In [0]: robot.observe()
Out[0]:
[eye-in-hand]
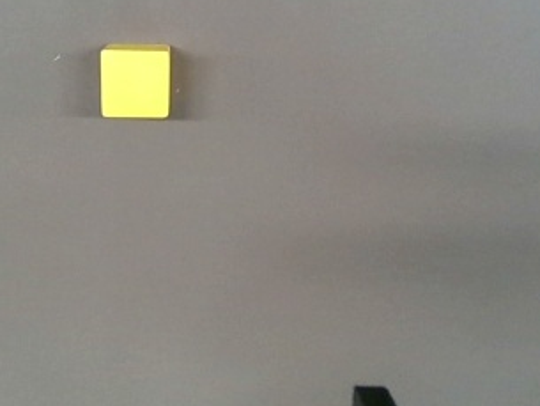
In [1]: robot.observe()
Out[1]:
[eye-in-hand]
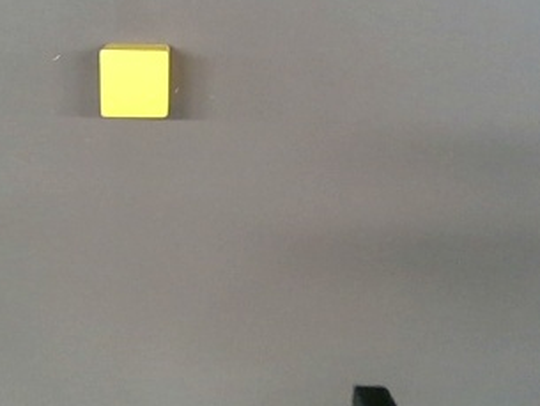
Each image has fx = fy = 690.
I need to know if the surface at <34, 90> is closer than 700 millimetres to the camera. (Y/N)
Y
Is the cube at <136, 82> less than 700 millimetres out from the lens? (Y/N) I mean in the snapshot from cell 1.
Y
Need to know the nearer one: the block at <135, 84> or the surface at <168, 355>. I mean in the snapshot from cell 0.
Closer: the block at <135, 84>
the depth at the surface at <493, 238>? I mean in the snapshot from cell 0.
It's about 605 millimetres away.
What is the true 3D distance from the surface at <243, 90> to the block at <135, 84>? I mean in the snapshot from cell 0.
It comes to 97 millimetres.
